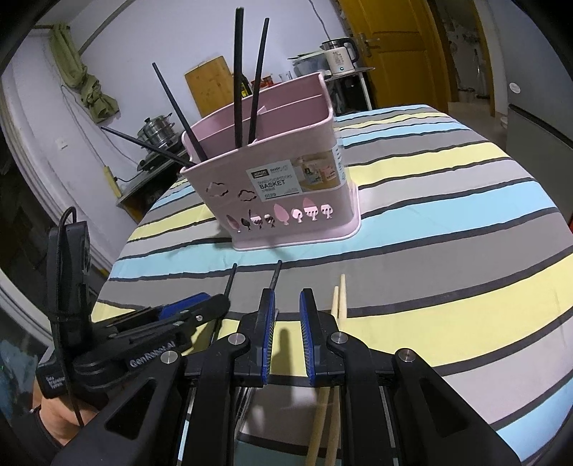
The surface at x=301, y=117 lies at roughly 166 mm from the camera.
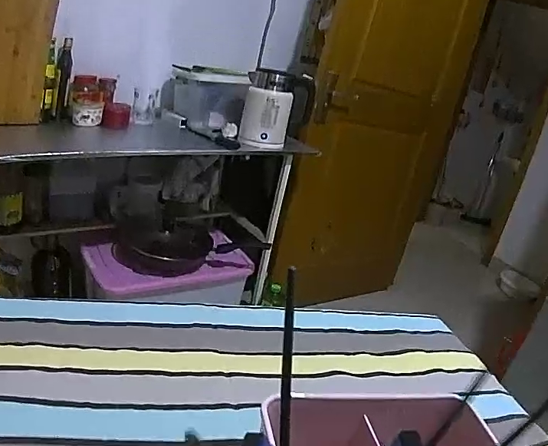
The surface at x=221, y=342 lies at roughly 529 mm from the camera.
